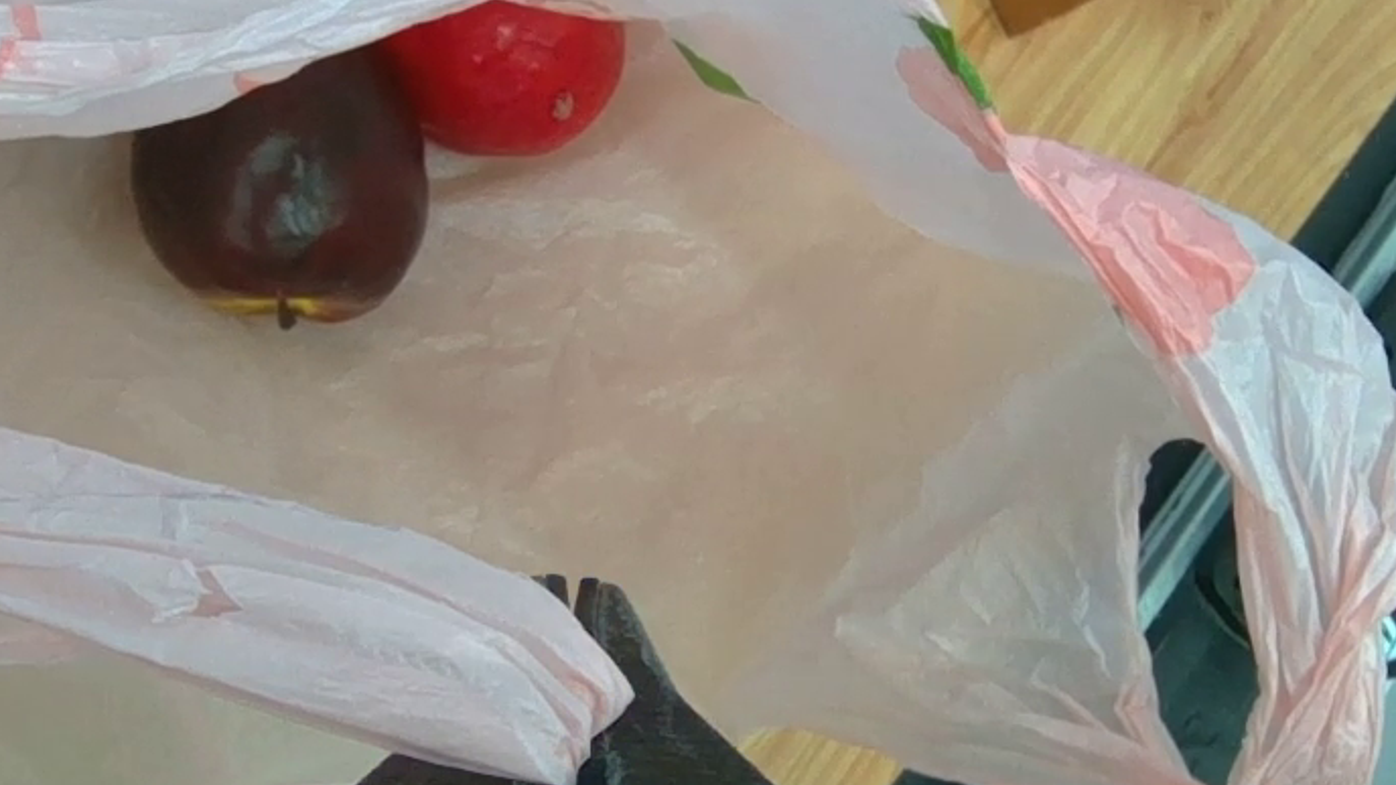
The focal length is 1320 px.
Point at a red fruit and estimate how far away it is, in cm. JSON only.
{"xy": [506, 74], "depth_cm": 34.6}
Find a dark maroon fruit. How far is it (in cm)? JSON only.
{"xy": [281, 187], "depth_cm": 31.4}
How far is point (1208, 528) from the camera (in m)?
0.527
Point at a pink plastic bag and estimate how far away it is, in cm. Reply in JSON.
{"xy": [544, 408], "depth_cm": 39.1}
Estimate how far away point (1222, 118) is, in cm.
55.1
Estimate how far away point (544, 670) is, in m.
0.098
